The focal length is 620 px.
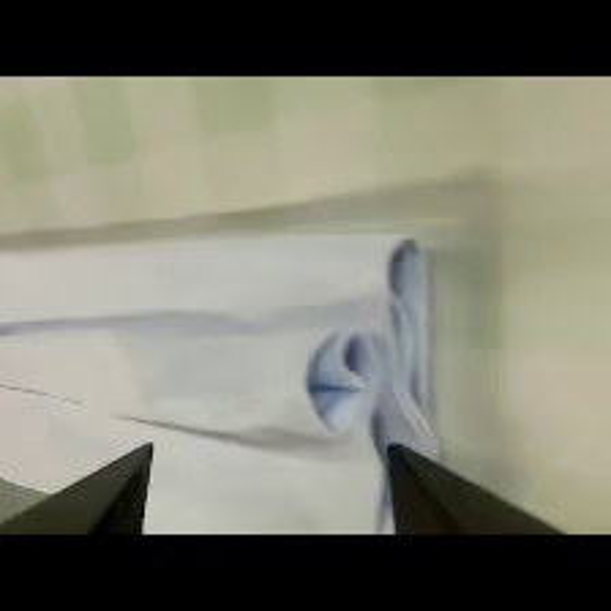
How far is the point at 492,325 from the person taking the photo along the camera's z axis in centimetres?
19.1

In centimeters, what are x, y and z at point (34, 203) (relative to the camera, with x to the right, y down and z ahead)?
(-12.4, -7.3, 33.5)

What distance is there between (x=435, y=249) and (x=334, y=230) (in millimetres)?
37

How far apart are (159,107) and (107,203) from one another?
0.062m

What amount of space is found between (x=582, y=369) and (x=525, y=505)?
5.5 cm

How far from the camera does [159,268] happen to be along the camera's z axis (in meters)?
0.284

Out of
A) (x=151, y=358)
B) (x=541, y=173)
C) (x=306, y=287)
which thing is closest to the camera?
(x=541, y=173)

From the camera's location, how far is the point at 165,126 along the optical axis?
249 millimetres

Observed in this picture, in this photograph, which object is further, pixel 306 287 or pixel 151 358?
pixel 151 358

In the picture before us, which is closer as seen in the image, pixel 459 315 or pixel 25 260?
pixel 459 315

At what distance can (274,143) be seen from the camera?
0.217 m

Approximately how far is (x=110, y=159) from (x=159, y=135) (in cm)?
3.7

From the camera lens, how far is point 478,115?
0.169m

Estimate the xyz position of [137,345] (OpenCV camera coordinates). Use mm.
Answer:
(-65, 3, 320)

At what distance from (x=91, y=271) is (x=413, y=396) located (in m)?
0.183

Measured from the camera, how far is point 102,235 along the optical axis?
0.308 metres

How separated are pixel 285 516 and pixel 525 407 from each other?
13.0 cm

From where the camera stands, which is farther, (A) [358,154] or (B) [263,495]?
(B) [263,495]

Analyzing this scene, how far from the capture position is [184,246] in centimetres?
27.0

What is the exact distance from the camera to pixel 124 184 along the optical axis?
0.280 m

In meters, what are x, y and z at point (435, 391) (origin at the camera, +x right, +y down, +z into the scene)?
(0.058, 0.018, 0.213)

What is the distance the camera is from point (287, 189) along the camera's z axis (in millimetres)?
221

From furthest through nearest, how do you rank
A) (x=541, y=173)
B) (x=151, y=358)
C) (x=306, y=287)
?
1. (x=151, y=358)
2. (x=306, y=287)
3. (x=541, y=173)
